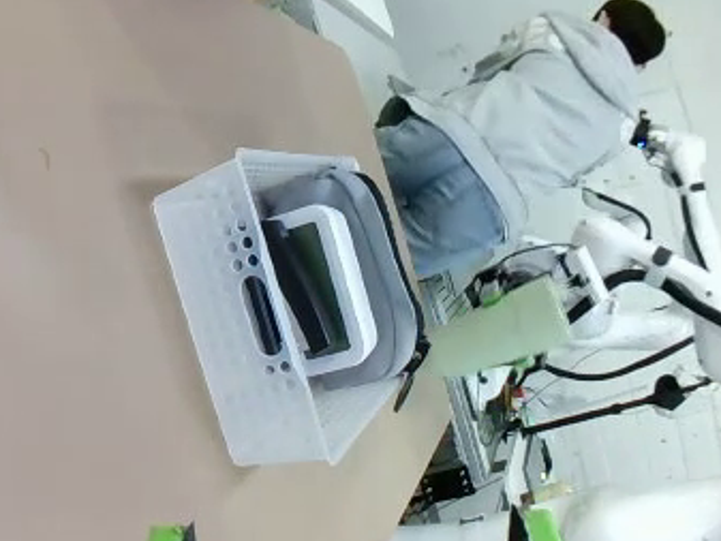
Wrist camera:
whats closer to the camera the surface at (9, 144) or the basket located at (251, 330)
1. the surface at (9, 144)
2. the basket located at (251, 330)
1
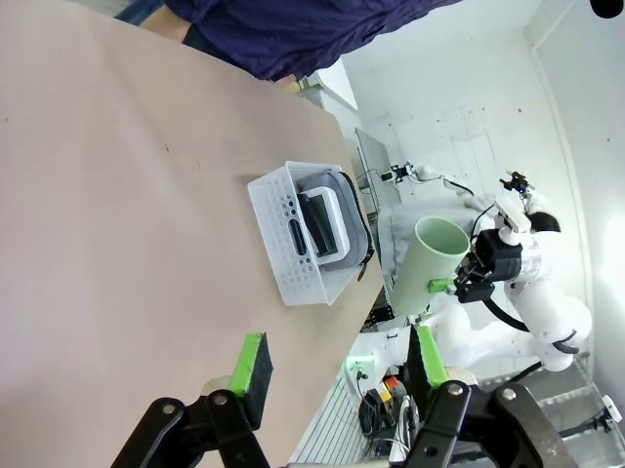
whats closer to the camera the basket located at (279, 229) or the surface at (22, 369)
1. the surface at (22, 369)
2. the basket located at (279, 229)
1
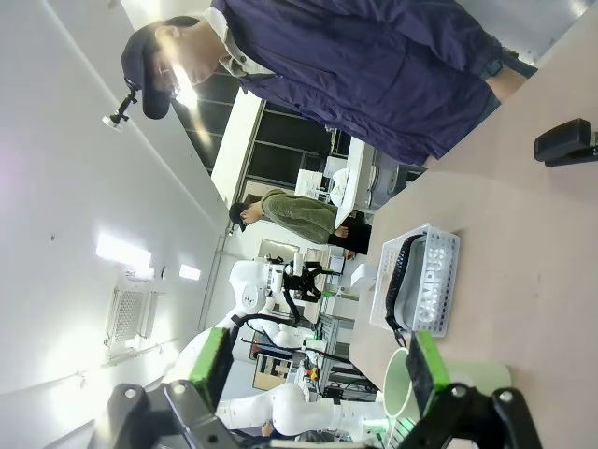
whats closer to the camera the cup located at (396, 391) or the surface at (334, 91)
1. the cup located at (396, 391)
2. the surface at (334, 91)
1
